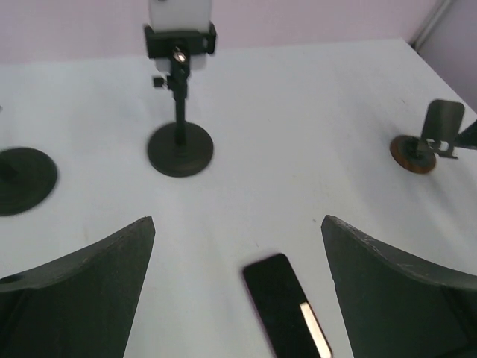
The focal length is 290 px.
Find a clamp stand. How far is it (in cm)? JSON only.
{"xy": [181, 145], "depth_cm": 48.0}
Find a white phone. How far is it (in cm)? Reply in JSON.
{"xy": [171, 15], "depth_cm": 33.8}
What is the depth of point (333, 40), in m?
0.76
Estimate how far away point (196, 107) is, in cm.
55.7
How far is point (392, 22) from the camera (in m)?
0.77
